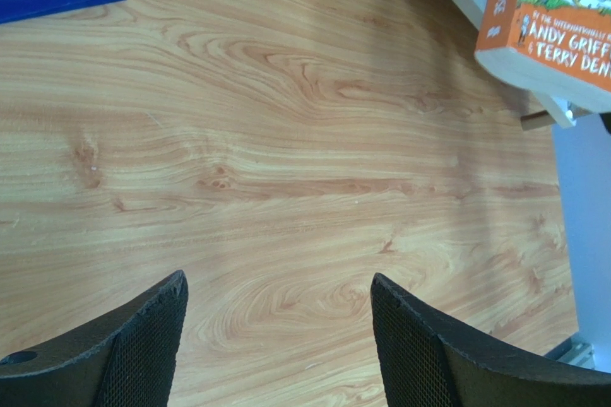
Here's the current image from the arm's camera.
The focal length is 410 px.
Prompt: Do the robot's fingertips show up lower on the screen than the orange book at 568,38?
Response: Yes.

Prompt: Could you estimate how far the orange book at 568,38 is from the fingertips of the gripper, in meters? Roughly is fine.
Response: 0.30 meters.

